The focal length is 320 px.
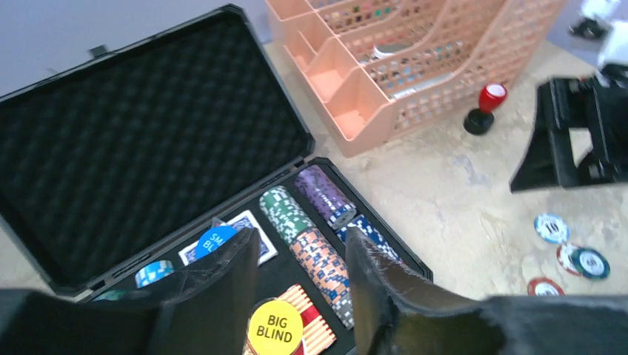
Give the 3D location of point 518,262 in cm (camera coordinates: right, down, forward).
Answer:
(24.5, 10.0, 38.8)

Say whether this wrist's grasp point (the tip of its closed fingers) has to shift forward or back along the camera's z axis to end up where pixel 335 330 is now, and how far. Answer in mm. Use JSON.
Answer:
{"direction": "forward", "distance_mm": 158}

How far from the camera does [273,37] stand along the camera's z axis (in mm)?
609

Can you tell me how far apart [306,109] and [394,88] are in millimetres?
149

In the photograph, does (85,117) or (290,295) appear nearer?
(290,295)

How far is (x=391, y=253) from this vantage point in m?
0.34

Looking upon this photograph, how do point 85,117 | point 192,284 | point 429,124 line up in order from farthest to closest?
1. point 429,124
2. point 85,117
3. point 192,284

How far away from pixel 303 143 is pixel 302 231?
134 millimetres

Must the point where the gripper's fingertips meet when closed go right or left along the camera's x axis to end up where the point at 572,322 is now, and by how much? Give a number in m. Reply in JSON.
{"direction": "right", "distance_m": 0.033}

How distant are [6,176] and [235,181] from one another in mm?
230

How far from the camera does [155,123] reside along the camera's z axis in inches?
14.75

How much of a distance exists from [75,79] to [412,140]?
1.433ft

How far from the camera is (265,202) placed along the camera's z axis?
371 mm

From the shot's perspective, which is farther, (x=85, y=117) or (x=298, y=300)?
(x=85, y=117)

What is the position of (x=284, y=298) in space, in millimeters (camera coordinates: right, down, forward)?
(-35, 117, 316)

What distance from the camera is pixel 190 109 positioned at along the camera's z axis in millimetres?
388

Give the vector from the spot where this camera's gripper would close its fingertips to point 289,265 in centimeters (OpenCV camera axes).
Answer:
(-2.4, 6.6, 19.4)

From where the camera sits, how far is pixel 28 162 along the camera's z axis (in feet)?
1.09

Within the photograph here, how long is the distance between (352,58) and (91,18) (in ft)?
1.28

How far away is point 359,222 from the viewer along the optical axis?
0.35 metres

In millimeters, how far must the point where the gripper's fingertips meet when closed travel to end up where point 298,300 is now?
192

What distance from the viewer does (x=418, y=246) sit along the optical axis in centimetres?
40.3

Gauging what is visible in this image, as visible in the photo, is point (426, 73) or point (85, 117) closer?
point (85, 117)

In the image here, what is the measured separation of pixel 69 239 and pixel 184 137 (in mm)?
165

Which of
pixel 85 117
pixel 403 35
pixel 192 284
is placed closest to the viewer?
pixel 192 284

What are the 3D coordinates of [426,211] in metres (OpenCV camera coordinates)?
(0.144, 0.042, 0.428)

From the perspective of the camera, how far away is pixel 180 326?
6.2 cm
